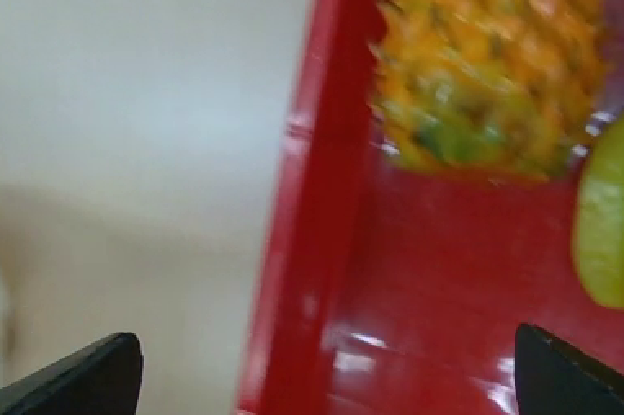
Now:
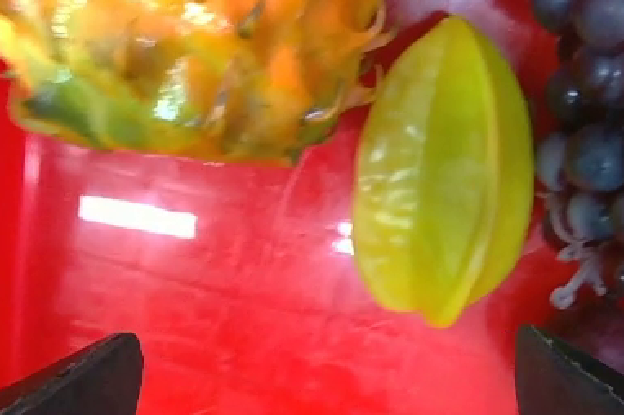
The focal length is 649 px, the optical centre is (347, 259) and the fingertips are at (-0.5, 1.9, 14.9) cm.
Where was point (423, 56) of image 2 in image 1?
out of view
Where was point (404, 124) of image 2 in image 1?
[612, 168]
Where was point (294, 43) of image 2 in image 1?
[557, 100]
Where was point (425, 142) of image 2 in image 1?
out of view
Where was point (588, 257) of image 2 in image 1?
out of view
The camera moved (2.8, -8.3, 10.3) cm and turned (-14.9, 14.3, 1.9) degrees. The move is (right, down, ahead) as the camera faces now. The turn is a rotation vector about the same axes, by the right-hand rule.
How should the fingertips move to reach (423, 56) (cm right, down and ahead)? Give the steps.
Match in image 1: out of view, so can't triangulate
Estimated depth ≈ 19.1 cm
Right of the camera = (x − centre x) × depth ÷ focal length = (423 − 347) × 19.1 ÷ 649 = 2.2 cm
Down from the camera = (y − centre y) × depth ÷ focal length = (56 − 259) × 19.1 ÷ 649 = -6.0 cm
From the fingertips = (right, down, depth) − fingertips = (2.2, -6.0, 19.1) − (-0.5, 1.9, 14.9) = (2.7, -7.9, 4.2) cm
If I closed now, would that point be between the fingertips? no
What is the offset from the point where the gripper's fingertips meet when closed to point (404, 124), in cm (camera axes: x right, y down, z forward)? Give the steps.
Match in image 1: (612, 168)
Lens distortion: small
With the camera's turn undone = (612, 168) rotated by (14.9, -14.3, -1.9) degrees = (443, -9)
Parallax in y = -9 − 124 = -133 px
Pixels from centre = -9 − 259 = -268 px
Depth = (focal length × move down − pixels from centre × move ahead) ÷ parallax = (649 × (-8.3) − (-268) × 10.3) ÷ (-133) = (-5386.7 − (-2760.4)) ÷ (-133) = -2626.3 ÷ (-133) = 19.7 cm
Right of the camera = (x − centre x) × depth ÷ focal length = (404 − 347) × 19.7 ÷ 649 = 1.7 cm
Down from the camera = (y − centre y) × depth ÷ focal length = (124 − 259) × 19.7 ÷ 649 = -4.1 cm
From the fingertips = (right, down, depth) − fingertips = (1.7, -4.1, 19.7) − (-0.5, 1.9, 14.9) = (2.2, -6.0, 4.8) cm
If I closed now, would that point be between the fingertips? no
